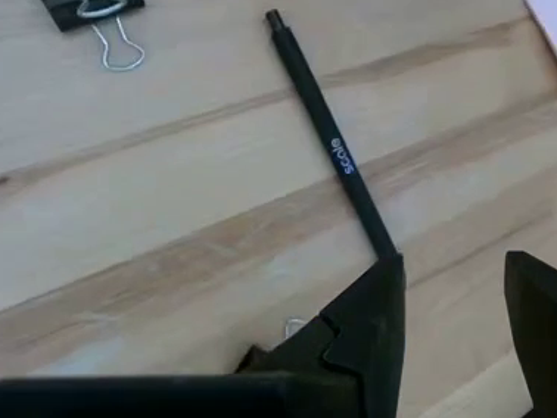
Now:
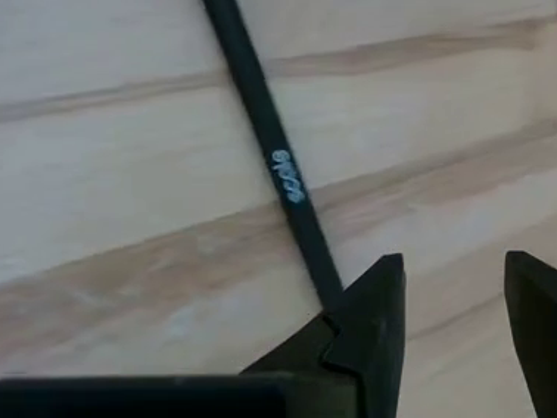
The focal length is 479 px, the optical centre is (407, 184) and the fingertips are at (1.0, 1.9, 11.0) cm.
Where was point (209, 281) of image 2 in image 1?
[297, 234]
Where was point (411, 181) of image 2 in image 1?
[428, 154]
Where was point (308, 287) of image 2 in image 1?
[363, 234]
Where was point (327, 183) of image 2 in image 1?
[369, 159]
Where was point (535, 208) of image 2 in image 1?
[524, 167]
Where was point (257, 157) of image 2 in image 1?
[319, 145]
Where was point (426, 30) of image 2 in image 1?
[427, 40]
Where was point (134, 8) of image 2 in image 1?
[231, 52]
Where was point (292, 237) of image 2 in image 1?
[348, 200]
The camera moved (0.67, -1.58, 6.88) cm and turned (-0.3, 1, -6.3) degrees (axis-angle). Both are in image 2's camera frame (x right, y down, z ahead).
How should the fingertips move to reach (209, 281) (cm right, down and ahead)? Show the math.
In image 1: (297, 234)
Lens distortion: small
Corrected for the turn = (297, 234) rotated by (0.3, -1, 6.3) degrees = (284, 219)
Parallax in x = 284 − 209 = 75 px
Pixels from centre = 284 − 407 = -123 px
Depth = (focal length × move right − pixels from centre × move ahead) ÷ parallax = (479 × 0.67 − (-123) × 6.88) ÷ 75 = (320.93 − (-846.24)) ÷ 75 = 1167.17 ÷ 75 = 15.6 cm
Right of the camera = (x − centre x) × depth ÷ focal length = (209 − 407) × 15.6 ÷ 479 = -6.4 cm
Down from the camera = (y − centre y) × depth ÷ focal length = (281 − 184) × 15.6 ÷ 479 = 3.2 cm
From the fingertips = (right, down, depth) − fingertips = (-6.4, 3.2, 15.6) − (1.0, 1.9, 11.0) = (-7.4, 1.3, 4.6) cm
Would the fingertips close on that exact spot? no
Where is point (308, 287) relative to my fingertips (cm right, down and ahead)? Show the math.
In image 1: (363, 234)
Lens distortion: small
Corrected for the turn = (363, 234) rotated by (0.3, -1, 6.3) degrees = (350, 226)
Parallax in y = 226 − 287 = -61 px
Pixels from centre = 226 − 184 = 42 px
Depth = (focal length × move down − pixels from centre × move ahead) ÷ parallax = (479 × (-1.58) − 42 × 6.88) ÷ (-61) = (-756.82 − 288.96) ÷ (-61) = -1045.78 ÷ (-61) = 17.1 cm
Right of the camera = (x − centre x) × depth ÷ focal length = (308 − 407) × 17.1 ÷ 479 = -3.5 cm
Down from the camera = (y − centre y) × depth ÷ focal length = (287 − 184) × 17.1 ÷ 479 = 3.7 cm
From the fingertips = (right, down, depth) − fingertips = (-3.5, 3.7, 17.1) − (1.0, 1.9, 11.0) = (-4.5, 1.8, 6.1) cm
Would the fingertips close on that exact spot? no
